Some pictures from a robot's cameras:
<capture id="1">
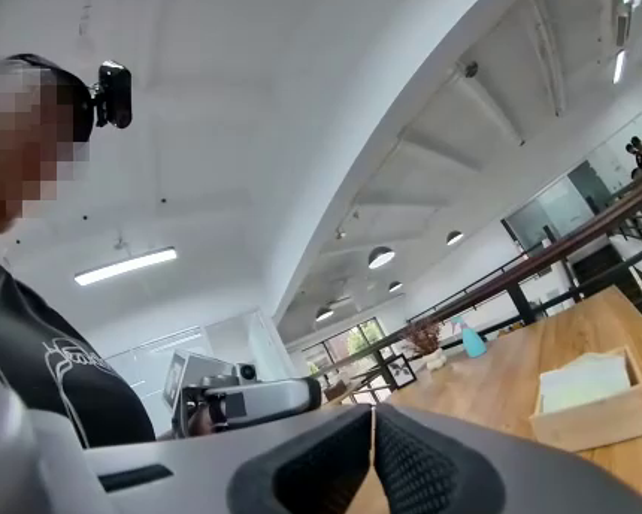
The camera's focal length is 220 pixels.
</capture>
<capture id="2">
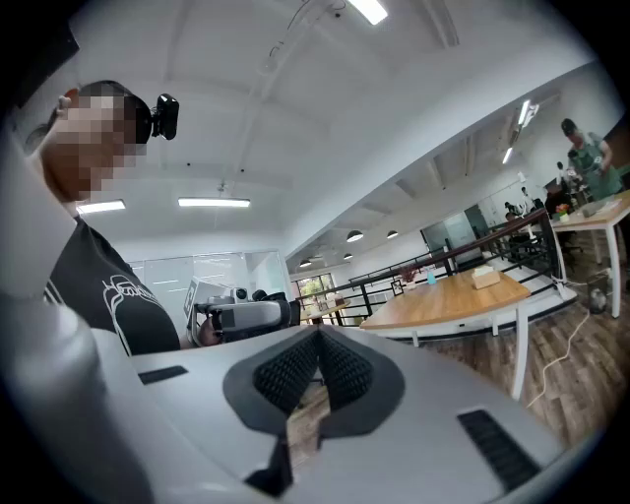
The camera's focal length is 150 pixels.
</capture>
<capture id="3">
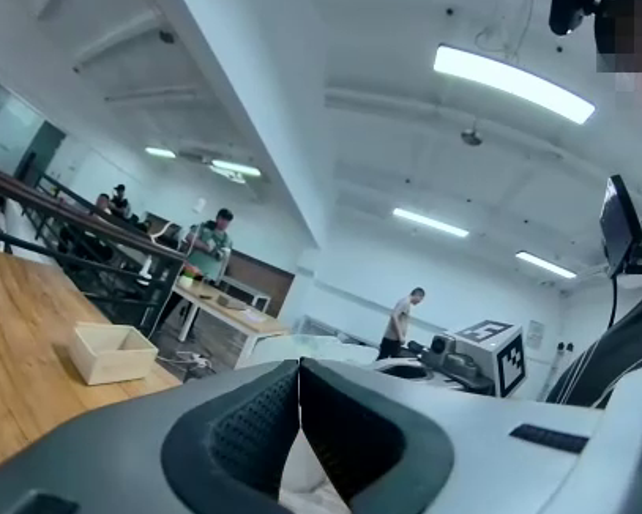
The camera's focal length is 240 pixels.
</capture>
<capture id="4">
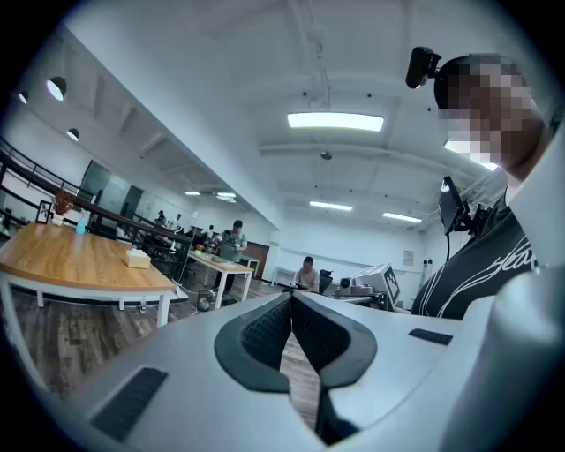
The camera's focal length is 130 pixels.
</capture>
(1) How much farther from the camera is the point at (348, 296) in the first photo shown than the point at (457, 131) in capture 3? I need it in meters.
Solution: 4.77 m
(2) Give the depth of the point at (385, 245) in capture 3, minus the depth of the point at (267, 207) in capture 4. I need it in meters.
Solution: 1.07 m
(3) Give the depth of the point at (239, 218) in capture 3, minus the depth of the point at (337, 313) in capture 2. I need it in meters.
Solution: 3.79 m
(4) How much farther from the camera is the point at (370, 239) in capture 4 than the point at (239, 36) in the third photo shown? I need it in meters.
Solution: 3.94 m
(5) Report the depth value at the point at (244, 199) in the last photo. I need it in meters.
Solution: about 3.59 m
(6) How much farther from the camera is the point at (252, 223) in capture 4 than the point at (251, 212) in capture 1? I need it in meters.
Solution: 2.38 m
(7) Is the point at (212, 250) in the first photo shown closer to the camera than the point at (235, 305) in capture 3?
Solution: no
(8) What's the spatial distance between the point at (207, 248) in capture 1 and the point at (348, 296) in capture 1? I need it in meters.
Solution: about 4.76 m
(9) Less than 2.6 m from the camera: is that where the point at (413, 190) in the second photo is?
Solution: no
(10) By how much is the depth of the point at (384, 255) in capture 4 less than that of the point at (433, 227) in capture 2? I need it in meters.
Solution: 2.55 m
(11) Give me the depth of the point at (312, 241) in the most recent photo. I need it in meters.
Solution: about 5.92 m
